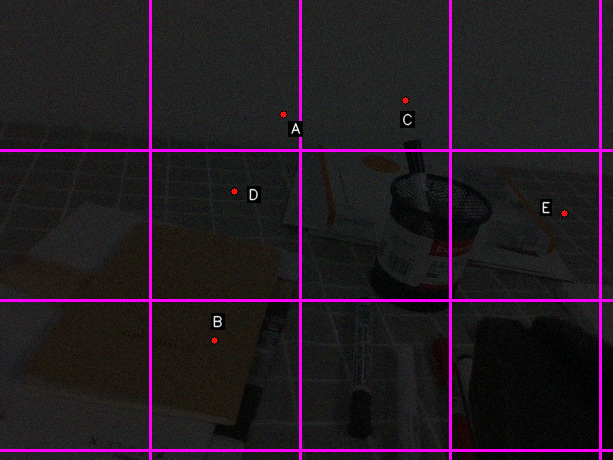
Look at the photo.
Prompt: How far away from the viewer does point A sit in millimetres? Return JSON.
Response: {"answer_mm": 800}

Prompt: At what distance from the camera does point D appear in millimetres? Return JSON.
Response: {"answer_mm": 682}

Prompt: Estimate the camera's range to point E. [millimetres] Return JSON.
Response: {"answer_mm": 762}

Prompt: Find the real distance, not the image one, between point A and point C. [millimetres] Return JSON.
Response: {"answer_mm": 172}

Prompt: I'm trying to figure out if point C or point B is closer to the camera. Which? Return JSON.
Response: {"answer": "point B"}

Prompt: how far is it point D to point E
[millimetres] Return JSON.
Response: {"answer_mm": 430}

